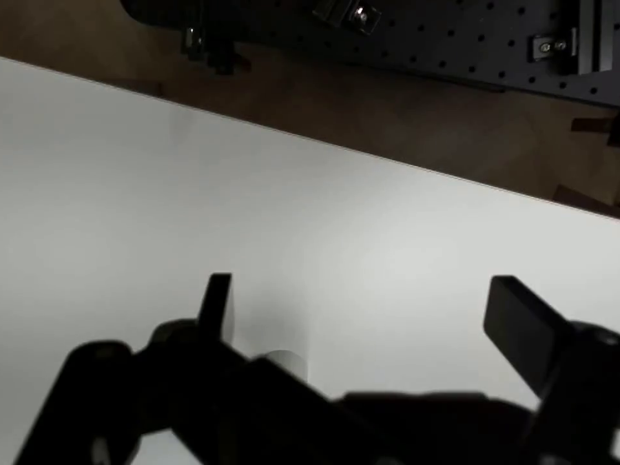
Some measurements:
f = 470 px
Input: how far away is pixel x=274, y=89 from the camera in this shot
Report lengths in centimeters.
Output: Roughly 147.0 centimeters.
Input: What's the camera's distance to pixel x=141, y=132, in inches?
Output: Roughly 23.7 inches.
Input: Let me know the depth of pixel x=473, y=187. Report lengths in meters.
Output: Roughly 0.590 meters.
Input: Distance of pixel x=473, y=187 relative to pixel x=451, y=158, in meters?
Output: Roughly 0.943 meters.
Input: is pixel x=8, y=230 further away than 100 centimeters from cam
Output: No.
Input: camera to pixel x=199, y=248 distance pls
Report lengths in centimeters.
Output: Roughly 64.0 centimeters.
